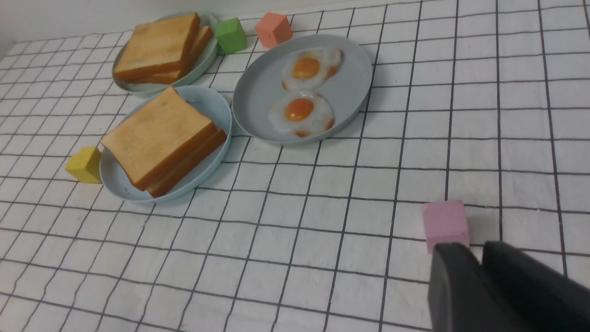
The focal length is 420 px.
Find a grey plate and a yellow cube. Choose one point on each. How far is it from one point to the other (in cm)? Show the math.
Grey plate: at (343, 90), depth ≈ 53.0 cm
Yellow cube: at (85, 160), depth ≈ 54.8 cm
Offset across the image ≈ 34.6 cm
Depth offset = 54.8 − 53.0 = 1.8 cm
Straight-line distance = √(offset across the image² + depth offset²) = √(34.6² + 1.8²) = 34.6 cm
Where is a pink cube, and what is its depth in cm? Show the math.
Position in the image: (443, 213)
Opposite edges: (424, 228), (466, 222)
Size in pixels = √((466 − 424)² + (228 − 222)²) = 42 px
Physical size ≈ 3.5 cm
Depth = focal length × physical size / size in pixels = 420 × 3.5 / 42 = 35.0 cm
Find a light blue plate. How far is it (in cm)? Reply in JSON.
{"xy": [203, 98], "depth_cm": 59.2}
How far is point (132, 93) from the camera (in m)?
0.638
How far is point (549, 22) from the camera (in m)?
0.498
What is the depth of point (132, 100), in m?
0.653
